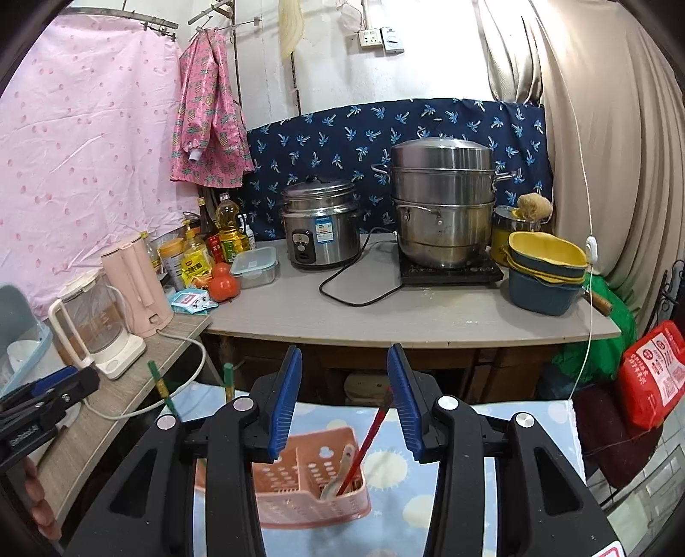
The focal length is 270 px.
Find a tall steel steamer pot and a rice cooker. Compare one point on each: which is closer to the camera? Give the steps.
Tall steel steamer pot: pixel (443, 206), depth ≈ 56.5 cm
Rice cooker: pixel (318, 223), depth ≈ 75.2 cm
Depths: 56.5 < 75.2
Closer: tall steel steamer pot
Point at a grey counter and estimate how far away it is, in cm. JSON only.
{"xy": [428, 317], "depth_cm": 56.6}
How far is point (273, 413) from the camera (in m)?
0.075
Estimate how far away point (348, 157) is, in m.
0.902
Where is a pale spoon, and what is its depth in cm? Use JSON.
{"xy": [346, 459], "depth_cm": 24.5}
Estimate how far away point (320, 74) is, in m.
0.837
